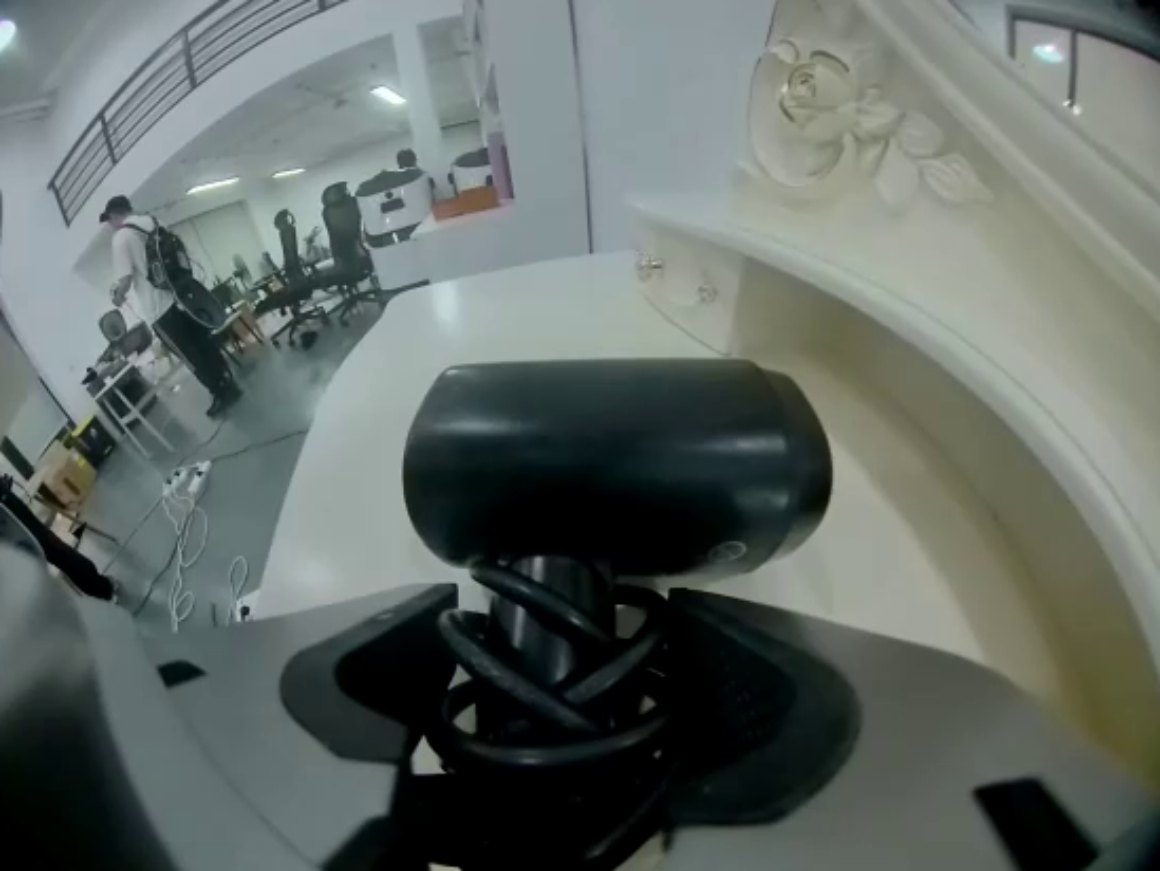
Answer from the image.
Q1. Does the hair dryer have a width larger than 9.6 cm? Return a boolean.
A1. False

